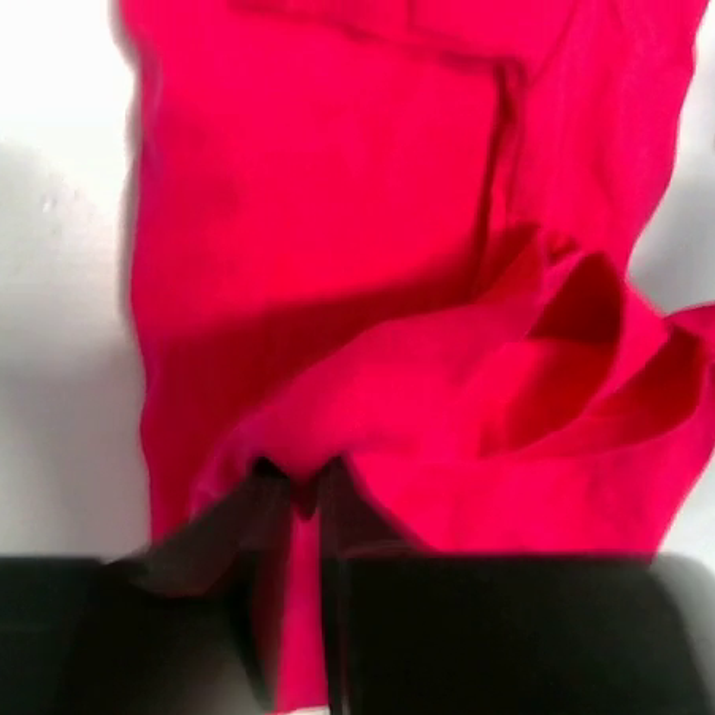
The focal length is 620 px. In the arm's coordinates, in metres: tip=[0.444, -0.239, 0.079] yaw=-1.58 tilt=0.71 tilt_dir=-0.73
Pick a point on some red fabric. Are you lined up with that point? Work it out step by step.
Red fabric: pixel (398, 194)
Going straight down, the gripper lands at: (228, 386)
Error right in the picture ~ 0.061 m
Error up in the picture ~ 0.055 m
Picture right, in the arm's axes = (cos(yaw), sin(yaw)) = (cos(-1.58), sin(-1.58)) = (-0.009, -1.000)
Picture up, in the arm's axes = (-sin(yaw), cos(yaw)) = (1.000, -0.009)
Move = error right * picture right + error up * picture up = 0.061 * (-0.009, -1.000) + 0.055 * (1.000, -0.009) = (0.054, -0.061) m
New position = tip + move = (0.444, -0.239) + (0.054, -0.061) = (0.498, -0.300) m
Length of the move = sqrt(0.054**2 + (-0.061)**2) = 0.081 m
Lined up (within 0.02 m)? 0.081 >= 0.02, so no
